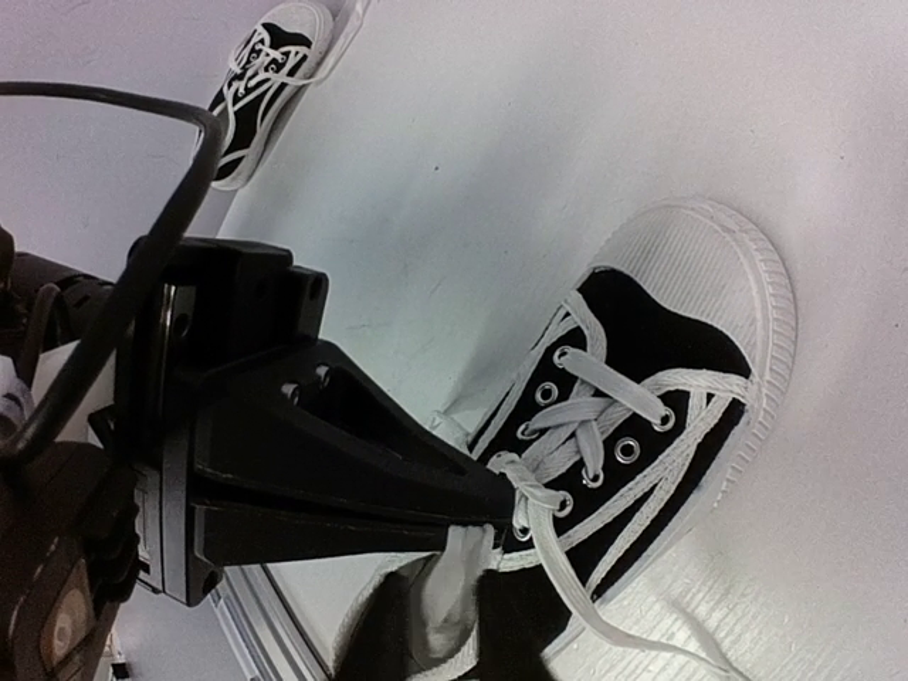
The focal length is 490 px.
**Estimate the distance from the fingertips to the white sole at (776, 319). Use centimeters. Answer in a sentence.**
Measured at the fingertips, my distance to the white sole at (776, 319) is 13.4 centimeters.

